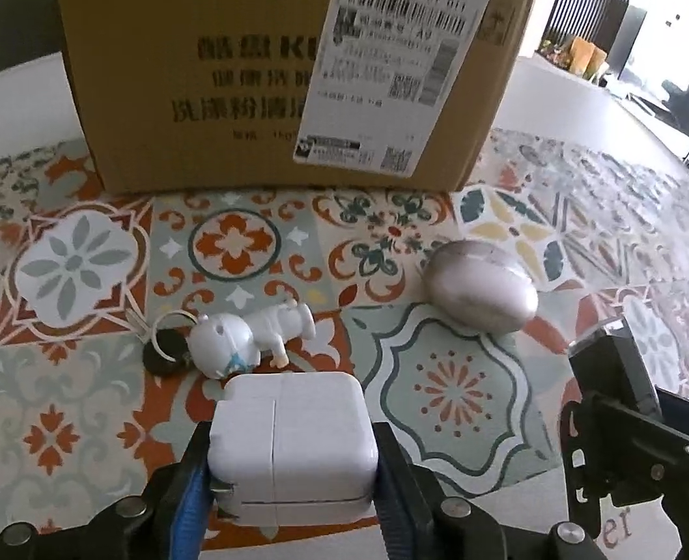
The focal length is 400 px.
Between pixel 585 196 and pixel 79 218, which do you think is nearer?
pixel 79 218

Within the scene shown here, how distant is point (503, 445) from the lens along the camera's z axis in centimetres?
16.4

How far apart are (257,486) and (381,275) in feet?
0.456

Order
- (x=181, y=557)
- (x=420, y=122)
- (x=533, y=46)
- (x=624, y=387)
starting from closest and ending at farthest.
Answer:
(x=181, y=557), (x=624, y=387), (x=420, y=122), (x=533, y=46)

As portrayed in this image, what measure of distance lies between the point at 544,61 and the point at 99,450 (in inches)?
112.49

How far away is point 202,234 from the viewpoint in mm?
209

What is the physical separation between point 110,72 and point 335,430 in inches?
7.27

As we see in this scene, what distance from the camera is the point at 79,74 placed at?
0.475 feet

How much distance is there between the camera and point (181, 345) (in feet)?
0.524

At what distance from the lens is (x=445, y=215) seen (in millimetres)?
253

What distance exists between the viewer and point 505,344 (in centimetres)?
19.9

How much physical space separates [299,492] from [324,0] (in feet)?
0.615

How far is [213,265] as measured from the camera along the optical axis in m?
0.198

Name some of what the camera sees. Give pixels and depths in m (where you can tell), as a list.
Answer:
- brown cardboard box (284, 66): 0.172 m
- white shipping label (402, 46): 0.172 m
- white square charger block (294, 443): 0.092 m
- pale ring (167, 352)
- smooth silver-pink egg-shaped case (483, 294): 0.185 m

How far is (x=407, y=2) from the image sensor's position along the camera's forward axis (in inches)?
6.02

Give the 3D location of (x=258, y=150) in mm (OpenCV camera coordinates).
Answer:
(-45, -72, 209)

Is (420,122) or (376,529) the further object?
(420,122)

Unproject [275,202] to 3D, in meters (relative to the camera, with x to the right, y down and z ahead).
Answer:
(-0.040, -0.046, 0.233)
